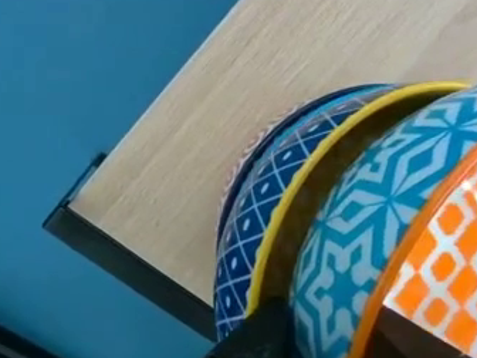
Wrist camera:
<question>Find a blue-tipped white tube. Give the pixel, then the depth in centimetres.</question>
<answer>not in view</answer>
